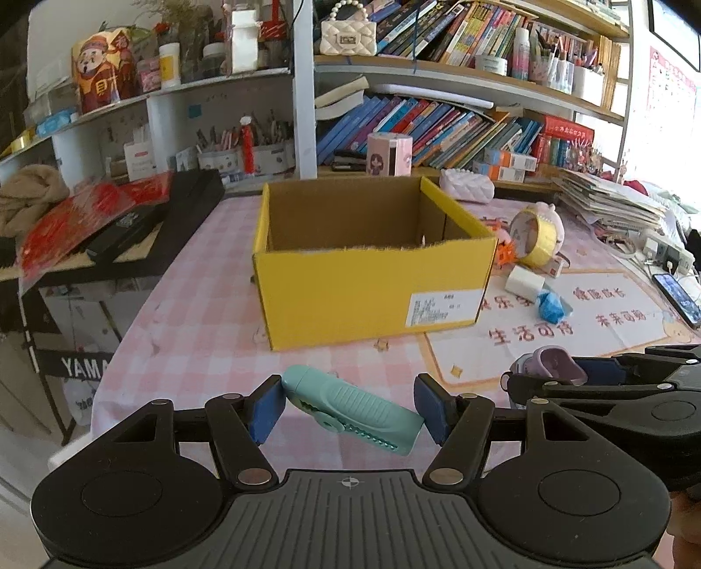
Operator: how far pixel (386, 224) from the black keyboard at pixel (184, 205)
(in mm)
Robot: 420 mm
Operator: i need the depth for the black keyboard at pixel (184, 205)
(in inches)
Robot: 23.4 in
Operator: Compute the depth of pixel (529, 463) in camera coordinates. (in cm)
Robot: 5.8 cm
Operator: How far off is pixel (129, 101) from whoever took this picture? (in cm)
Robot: 59.2 cm
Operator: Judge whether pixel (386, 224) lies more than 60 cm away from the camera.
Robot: no
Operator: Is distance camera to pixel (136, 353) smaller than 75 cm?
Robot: yes
